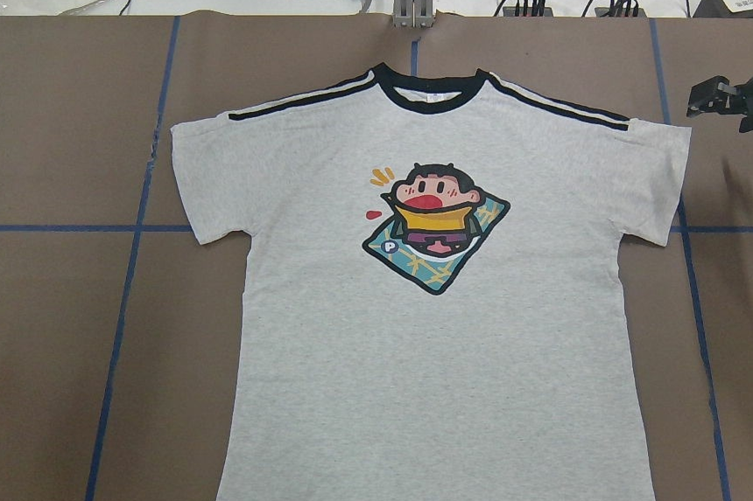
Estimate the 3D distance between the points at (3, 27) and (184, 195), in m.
0.475
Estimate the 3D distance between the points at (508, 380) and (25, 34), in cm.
97.7
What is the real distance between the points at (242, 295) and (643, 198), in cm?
60.3
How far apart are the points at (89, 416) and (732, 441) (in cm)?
83.3
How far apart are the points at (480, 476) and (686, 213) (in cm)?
49.7
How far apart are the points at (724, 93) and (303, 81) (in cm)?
62.2
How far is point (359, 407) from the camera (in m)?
0.803
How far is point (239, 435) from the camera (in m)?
0.788
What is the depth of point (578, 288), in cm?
86.3
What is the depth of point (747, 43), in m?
1.030
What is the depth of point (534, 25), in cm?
103.6
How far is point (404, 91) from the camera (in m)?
0.981
